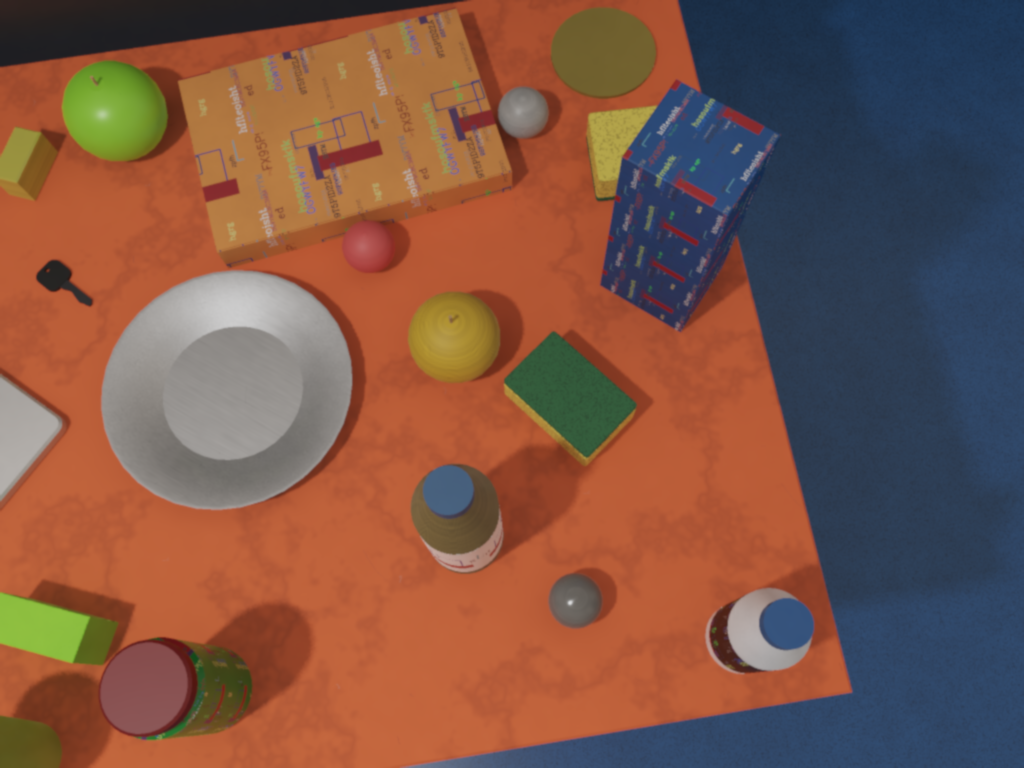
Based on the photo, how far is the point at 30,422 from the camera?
770 millimetres

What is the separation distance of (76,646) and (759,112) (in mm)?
1534

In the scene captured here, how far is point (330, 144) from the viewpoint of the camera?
2.687 ft

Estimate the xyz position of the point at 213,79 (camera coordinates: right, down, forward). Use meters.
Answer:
(-0.255, -0.260, 0.840)

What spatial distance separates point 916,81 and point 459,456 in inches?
57.94

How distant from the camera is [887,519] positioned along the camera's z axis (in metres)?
1.588

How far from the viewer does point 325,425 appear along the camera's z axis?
29.94 inches

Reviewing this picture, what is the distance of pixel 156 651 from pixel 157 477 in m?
0.186

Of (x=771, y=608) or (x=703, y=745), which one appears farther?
(x=703, y=745)

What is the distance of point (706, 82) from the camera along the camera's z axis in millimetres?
1845

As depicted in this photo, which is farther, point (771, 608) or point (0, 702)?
point (0, 702)

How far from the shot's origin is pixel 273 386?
78.4cm

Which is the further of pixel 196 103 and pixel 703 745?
pixel 703 745

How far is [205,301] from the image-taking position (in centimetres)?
79.7

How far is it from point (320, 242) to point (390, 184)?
78 mm

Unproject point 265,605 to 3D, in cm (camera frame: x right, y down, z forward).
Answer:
(-18.4, 16.6, 73.5)

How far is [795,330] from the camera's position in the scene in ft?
5.545
